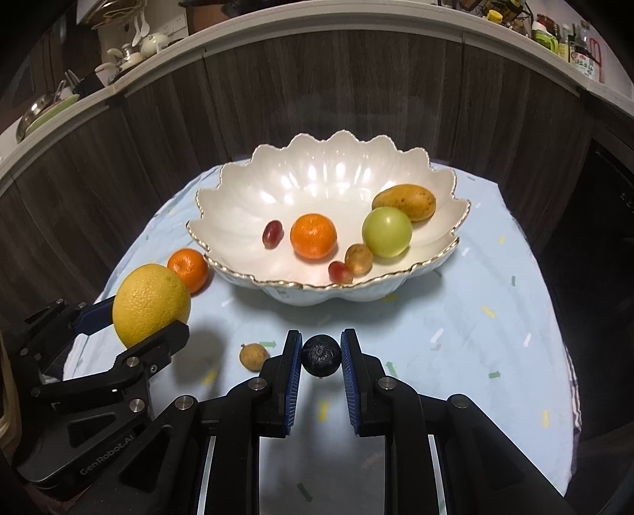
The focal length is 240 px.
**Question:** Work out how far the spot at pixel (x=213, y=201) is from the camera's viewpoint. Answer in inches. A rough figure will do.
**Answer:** ~10 inches

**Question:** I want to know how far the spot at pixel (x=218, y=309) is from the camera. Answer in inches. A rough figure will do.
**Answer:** ~9 inches

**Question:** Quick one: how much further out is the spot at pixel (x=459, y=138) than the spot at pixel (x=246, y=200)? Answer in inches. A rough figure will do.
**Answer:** ~6 inches

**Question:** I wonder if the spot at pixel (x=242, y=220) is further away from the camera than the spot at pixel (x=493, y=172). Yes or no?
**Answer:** No

